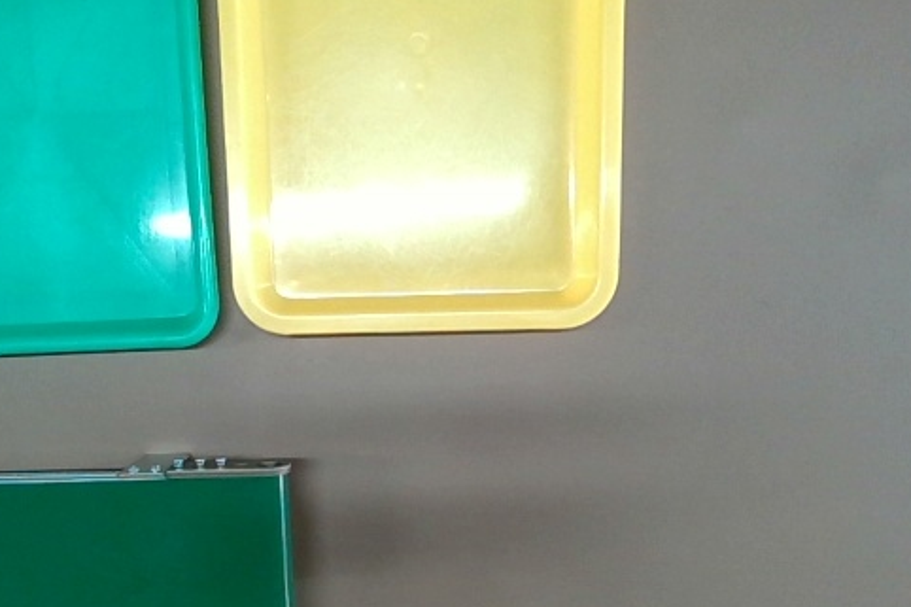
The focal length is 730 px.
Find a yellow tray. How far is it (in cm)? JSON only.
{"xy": [422, 101], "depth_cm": 50.9}
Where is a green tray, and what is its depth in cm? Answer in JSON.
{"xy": [21, 91], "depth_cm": 51.7}
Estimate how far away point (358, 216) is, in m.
0.523
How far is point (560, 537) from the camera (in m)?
0.553
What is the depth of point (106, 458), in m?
0.558
